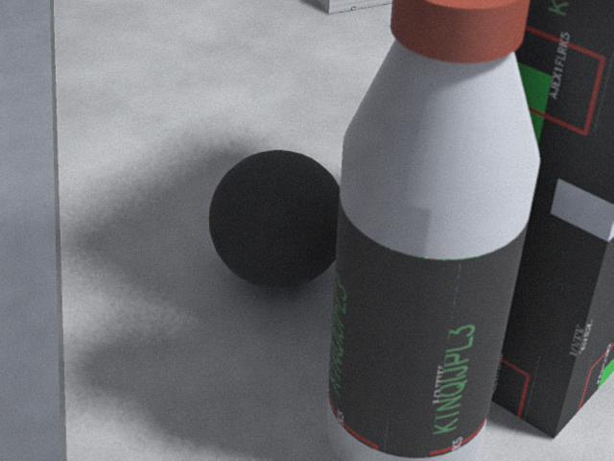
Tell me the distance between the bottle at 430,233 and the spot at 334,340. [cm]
6.1 centimetres.

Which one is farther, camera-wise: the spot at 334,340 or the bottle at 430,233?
The spot at 334,340.

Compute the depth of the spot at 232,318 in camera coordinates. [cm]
36.0 centimetres.

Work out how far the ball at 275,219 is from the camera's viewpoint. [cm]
33.9 centimetres.

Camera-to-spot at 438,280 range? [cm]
25.4 centimetres.

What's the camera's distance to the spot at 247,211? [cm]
34.1 centimetres.

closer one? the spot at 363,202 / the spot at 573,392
The spot at 363,202.

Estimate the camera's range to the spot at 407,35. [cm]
22.8 centimetres.

